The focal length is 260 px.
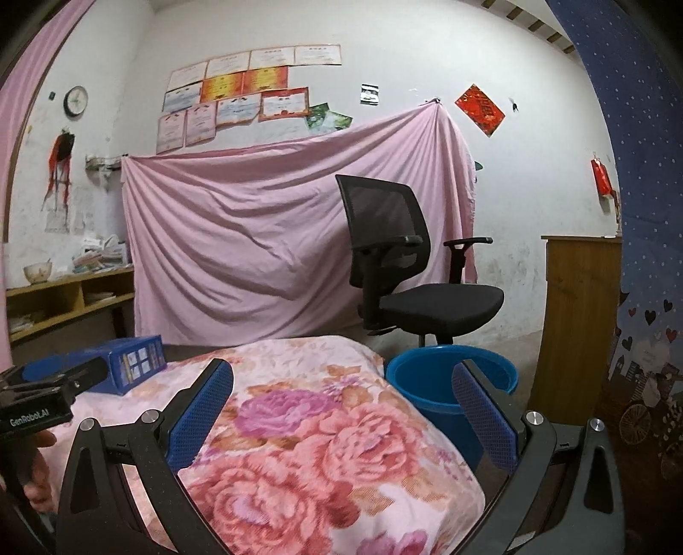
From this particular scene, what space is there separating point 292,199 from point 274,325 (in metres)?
0.629

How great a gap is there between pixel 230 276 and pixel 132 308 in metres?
0.756

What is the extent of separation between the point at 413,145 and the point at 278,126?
0.746 metres

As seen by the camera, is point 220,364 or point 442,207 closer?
point 220,364

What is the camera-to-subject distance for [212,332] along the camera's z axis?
3.976 feet

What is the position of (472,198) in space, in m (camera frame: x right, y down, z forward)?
(0.690, -0.446, 1.181)

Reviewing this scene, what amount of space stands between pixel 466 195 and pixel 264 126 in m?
1.138

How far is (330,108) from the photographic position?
1222 millimetres

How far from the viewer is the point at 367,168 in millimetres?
1268

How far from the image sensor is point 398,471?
0.180 meters

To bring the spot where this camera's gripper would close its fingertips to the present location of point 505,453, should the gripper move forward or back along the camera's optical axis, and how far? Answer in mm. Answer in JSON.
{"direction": "back", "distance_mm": 74}

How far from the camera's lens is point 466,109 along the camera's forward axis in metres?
1.291

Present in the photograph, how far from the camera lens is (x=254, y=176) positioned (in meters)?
1.191

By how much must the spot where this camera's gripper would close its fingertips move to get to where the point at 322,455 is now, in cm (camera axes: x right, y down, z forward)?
(-1.7, 12.6, 8.4)

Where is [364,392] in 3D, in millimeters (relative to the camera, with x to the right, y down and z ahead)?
(35, 146, 337)

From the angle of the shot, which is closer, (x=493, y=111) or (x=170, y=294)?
(x=170, y=294)

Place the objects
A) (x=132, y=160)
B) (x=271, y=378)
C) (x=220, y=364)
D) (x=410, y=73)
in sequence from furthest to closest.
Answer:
(x=410, y=73) → (x=132, y=160) → (x=271, y=378) → (x=220, y=364)

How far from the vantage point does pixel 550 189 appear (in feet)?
4.669

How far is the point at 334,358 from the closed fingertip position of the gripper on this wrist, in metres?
0.347

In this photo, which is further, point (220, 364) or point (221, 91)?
point (221, 91)

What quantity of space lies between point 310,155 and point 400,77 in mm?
839

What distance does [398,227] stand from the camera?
3.552 feet

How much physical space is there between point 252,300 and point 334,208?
1.996 feet

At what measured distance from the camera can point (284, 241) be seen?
124.4 centimetres

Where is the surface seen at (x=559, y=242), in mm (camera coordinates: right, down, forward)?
(698, -135, 605)

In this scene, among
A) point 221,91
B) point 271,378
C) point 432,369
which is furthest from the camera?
point 221,91

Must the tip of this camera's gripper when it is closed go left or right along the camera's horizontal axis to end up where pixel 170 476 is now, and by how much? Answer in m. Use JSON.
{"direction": "left", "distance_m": 0.040}
